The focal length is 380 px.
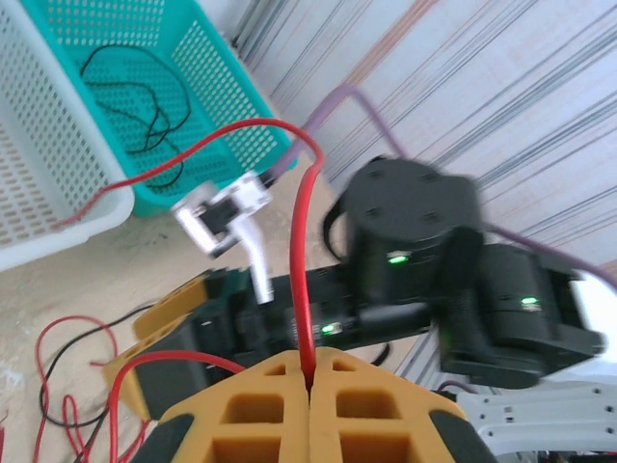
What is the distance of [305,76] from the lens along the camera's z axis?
0.789 m

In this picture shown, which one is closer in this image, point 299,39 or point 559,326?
point 559,326

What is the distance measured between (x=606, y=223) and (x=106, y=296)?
2.328ft

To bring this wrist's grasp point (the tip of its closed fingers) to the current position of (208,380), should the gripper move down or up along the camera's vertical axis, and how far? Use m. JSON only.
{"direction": "down", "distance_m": 0.046}

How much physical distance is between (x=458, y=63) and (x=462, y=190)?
0.528 metres

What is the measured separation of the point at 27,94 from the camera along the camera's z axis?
42.5cm

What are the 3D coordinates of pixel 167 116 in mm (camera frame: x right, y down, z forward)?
(-218, -179, 594)

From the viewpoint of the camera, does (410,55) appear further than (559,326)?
Yes

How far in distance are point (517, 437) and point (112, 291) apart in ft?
1.534

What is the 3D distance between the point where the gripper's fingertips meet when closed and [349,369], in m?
0.018

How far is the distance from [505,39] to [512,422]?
52.7 cm

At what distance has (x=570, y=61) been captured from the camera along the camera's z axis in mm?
528

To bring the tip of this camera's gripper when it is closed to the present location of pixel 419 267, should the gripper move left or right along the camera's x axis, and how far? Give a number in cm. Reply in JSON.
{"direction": "right", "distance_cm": 5.5}

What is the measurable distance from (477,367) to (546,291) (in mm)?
65

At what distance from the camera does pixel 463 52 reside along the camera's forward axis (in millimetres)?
603

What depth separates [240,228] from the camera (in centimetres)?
21.5

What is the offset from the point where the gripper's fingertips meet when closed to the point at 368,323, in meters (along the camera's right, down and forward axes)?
(0.038, 0.023, 0.134)

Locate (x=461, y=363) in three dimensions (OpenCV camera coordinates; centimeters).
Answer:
(8.9, 7.6, 21.2)

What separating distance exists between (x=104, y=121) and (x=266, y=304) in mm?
316

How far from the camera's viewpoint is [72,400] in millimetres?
363

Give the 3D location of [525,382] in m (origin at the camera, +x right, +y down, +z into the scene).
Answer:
(0.126, 0.087, 0.211)

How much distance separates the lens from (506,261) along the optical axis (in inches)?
9.10

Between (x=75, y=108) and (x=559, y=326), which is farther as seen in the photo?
(x=75, y=108)

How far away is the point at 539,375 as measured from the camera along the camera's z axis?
0.207 m

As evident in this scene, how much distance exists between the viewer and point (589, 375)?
0.763 ft

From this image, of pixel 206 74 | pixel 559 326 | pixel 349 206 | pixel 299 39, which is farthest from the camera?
pixel 299 39

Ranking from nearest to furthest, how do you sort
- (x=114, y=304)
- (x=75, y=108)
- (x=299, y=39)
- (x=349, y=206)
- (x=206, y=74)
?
(x=349, y=206) < (x=75, y=108) < (x=114, y=304) < (x=206, y=74) < (x=299, y=39)
